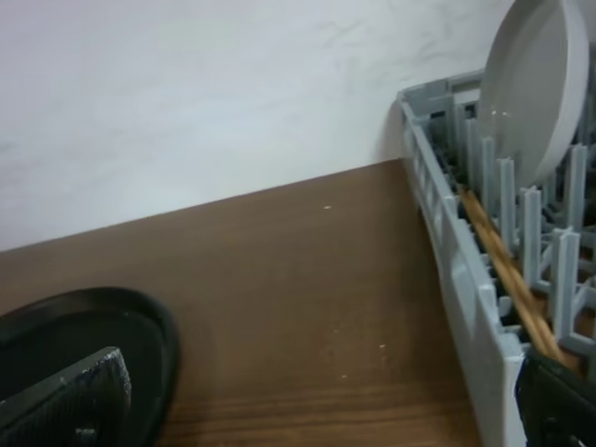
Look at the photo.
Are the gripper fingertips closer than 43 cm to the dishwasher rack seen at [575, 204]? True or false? true
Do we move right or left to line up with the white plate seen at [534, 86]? right
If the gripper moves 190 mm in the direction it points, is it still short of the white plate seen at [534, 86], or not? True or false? true
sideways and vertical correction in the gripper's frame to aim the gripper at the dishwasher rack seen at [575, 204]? right: 21.2 cm; down: 5.3 cm
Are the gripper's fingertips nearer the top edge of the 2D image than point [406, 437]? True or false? true
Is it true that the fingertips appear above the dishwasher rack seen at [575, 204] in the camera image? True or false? false
